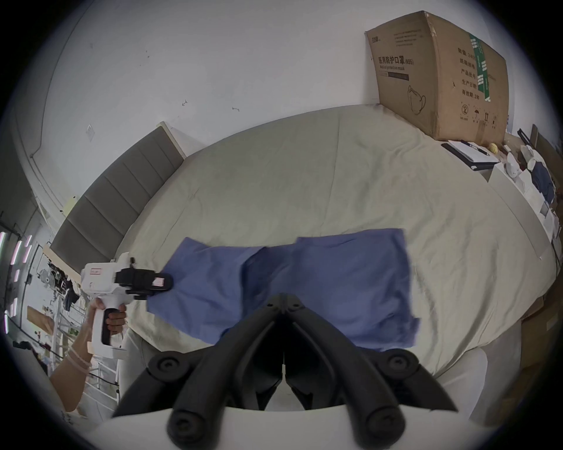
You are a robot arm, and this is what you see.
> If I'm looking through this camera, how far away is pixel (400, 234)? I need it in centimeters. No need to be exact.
About 23 centimeters.
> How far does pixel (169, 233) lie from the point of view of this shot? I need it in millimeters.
About 466 millimeters.
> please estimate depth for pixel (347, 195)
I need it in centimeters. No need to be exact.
About 33 centimeters.
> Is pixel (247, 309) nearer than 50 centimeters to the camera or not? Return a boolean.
True
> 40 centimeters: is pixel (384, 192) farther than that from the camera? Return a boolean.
False
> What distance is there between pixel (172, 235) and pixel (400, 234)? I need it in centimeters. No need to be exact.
About 58 centimeters.
